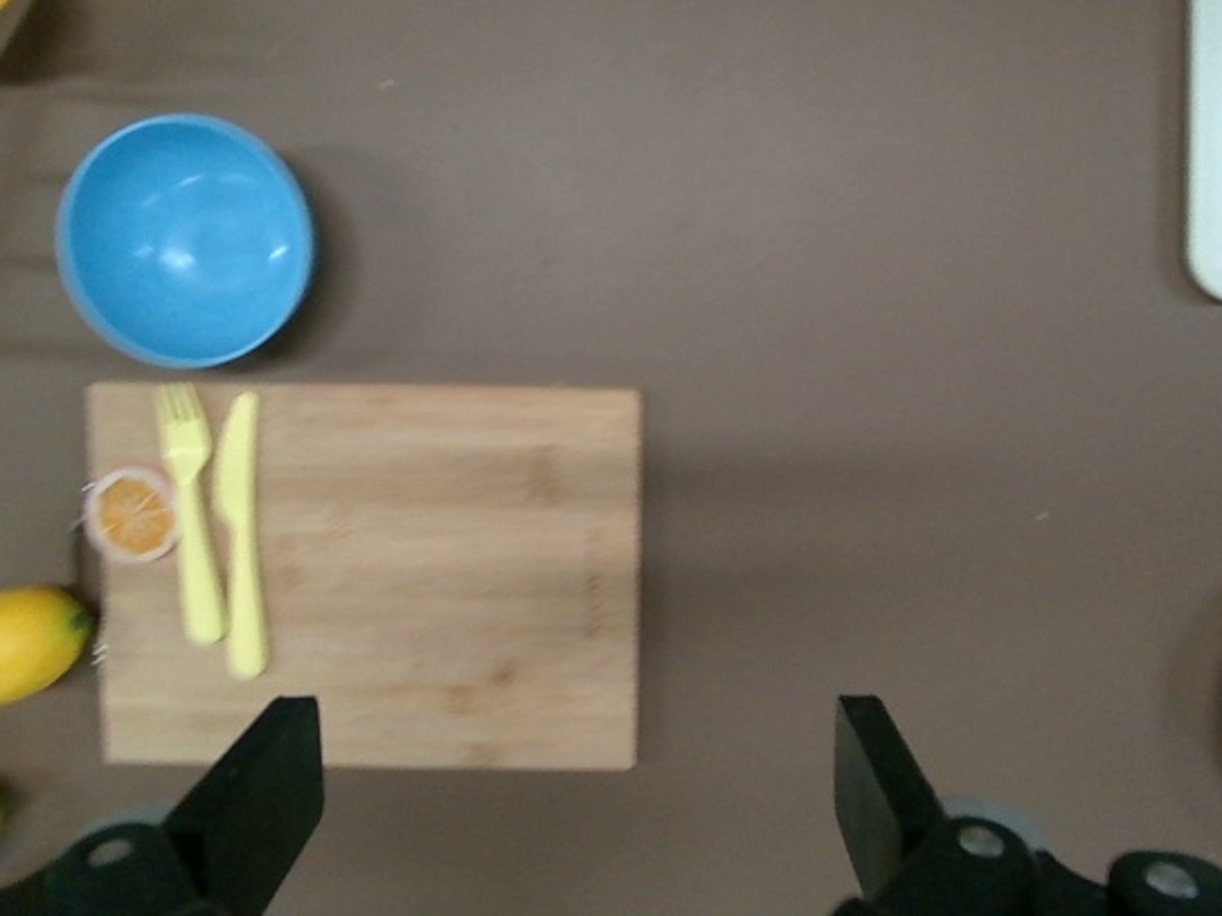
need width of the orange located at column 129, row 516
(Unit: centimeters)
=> 5.7 cm.
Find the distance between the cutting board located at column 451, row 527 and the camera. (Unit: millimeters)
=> 523 mm.
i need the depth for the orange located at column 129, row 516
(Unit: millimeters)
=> 519 mm.
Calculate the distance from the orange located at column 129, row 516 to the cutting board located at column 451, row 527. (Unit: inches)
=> 7.6 in.
